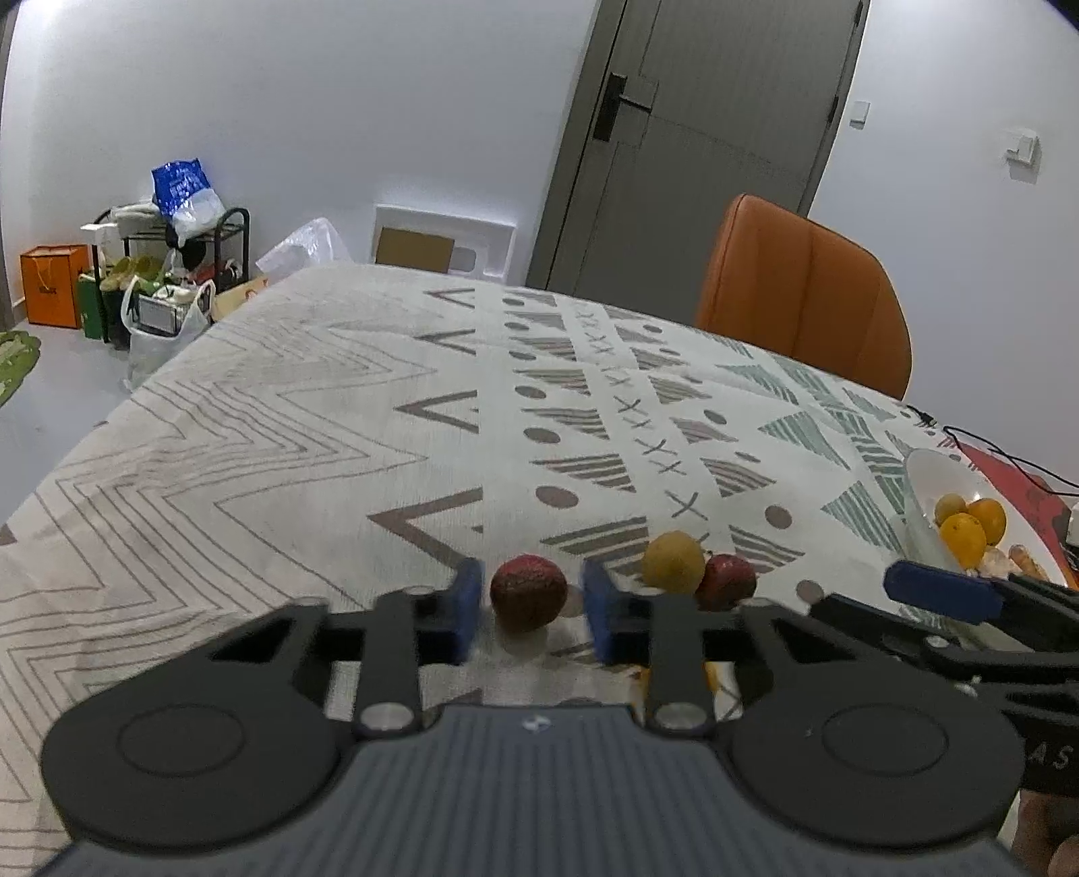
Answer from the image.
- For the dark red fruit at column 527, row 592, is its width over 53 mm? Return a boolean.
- False
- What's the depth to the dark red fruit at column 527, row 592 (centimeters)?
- About 15.8 cm.
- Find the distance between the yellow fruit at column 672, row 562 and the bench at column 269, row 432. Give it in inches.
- About 7.2 in.
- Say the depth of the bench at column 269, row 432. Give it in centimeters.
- About 20.7 cm.
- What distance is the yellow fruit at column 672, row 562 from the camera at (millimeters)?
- About 183 mm.
